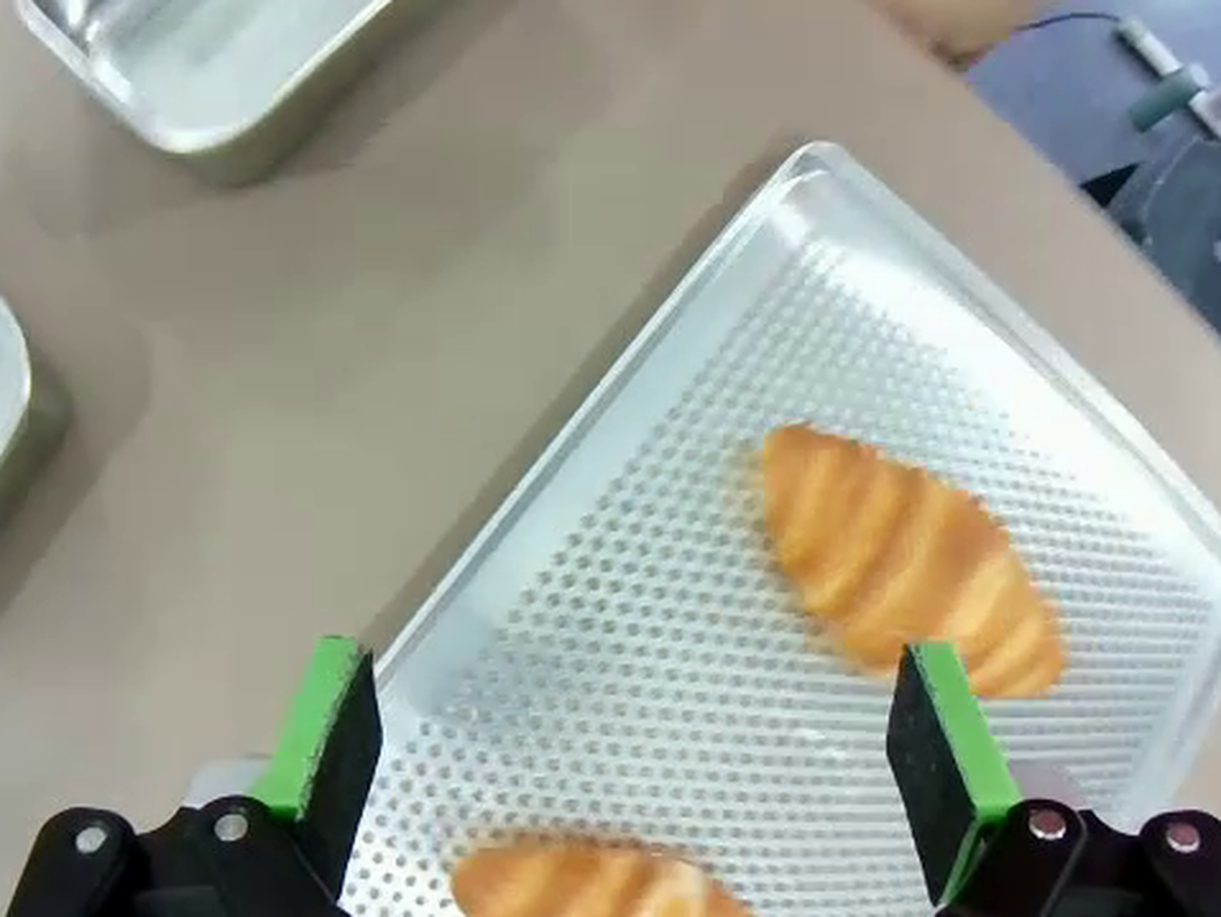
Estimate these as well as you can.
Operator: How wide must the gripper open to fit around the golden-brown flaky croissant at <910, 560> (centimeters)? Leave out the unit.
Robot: 7
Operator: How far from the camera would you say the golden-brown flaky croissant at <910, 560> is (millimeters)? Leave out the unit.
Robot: 290
